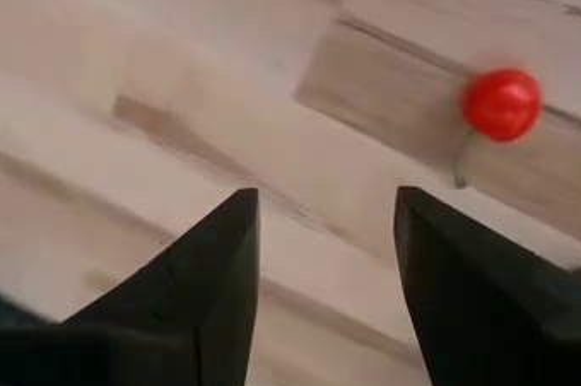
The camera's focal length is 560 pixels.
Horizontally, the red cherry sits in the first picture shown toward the right.
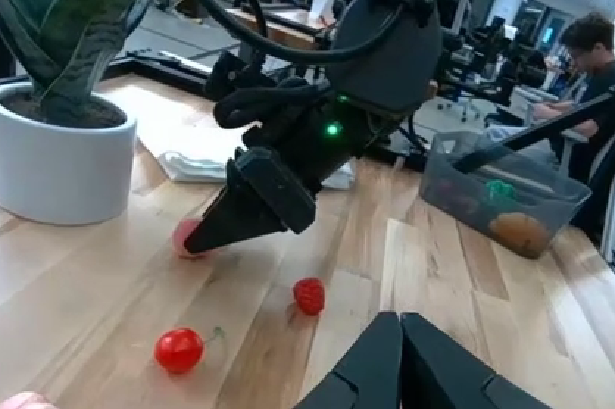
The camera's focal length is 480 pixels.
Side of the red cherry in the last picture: left.
